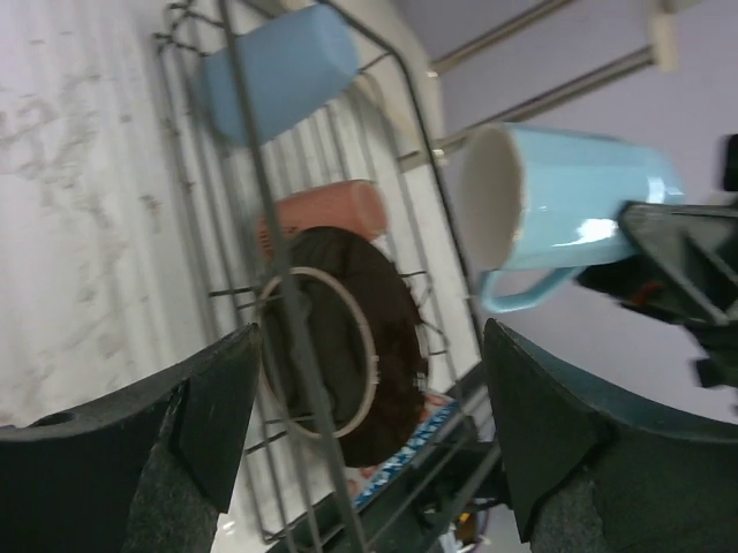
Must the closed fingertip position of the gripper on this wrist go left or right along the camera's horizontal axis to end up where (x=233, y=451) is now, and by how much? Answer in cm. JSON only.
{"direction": "left", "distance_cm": 3.6}

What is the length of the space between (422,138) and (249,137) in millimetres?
258

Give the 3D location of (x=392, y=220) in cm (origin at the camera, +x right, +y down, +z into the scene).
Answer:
(2.3, -7.7, 60.2)

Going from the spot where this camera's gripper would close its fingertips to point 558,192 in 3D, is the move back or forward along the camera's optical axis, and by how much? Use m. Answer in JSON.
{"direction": "forward", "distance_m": 0.074}

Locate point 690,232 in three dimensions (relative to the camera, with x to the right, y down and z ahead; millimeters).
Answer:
(168, -25, 239)

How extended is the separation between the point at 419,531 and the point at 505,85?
659 millimetres

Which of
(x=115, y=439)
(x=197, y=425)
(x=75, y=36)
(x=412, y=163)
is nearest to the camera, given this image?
(x=115, y=439)

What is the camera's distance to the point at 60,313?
0.244 meters

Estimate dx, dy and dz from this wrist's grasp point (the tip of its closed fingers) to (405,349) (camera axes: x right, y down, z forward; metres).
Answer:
(0.019, 0.023, 0.112)

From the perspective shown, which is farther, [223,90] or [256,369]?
[223,90]

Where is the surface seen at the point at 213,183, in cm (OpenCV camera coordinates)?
(-12.9, -7.5, 36.0)

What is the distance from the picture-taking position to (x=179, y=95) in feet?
1.153

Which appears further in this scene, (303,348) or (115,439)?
(303,348)

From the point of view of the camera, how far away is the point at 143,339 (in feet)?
0.916

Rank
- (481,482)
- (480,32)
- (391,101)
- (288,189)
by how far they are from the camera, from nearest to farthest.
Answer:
(288,189) → (481,482) → (391,101) → (480,32)

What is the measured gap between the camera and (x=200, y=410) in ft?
0.323

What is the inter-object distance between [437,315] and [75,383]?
471mm

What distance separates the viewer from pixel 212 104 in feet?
1.104

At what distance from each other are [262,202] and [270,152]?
20.6 cm

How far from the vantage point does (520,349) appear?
0.377 ft

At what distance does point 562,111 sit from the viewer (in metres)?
0.699

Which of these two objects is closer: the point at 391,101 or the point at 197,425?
the point at 197,425

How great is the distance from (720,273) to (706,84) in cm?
52.9

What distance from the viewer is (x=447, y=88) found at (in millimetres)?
781

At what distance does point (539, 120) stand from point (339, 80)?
500 millimetres

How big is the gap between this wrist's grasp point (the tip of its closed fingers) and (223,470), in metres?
0.060

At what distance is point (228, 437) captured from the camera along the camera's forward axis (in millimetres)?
117
